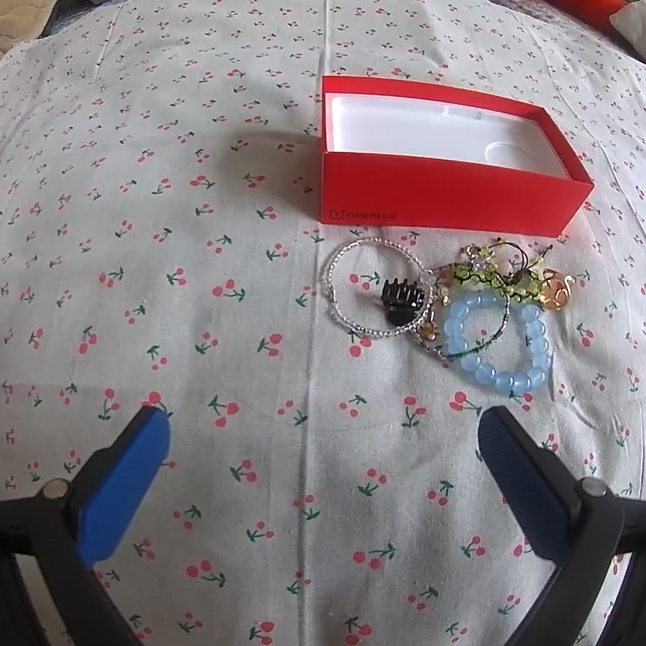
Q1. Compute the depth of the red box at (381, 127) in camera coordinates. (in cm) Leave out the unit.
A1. 22

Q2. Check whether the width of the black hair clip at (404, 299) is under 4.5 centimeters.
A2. Yes

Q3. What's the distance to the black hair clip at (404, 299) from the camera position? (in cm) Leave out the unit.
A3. 20

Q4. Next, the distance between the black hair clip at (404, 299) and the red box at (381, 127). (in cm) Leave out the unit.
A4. 12

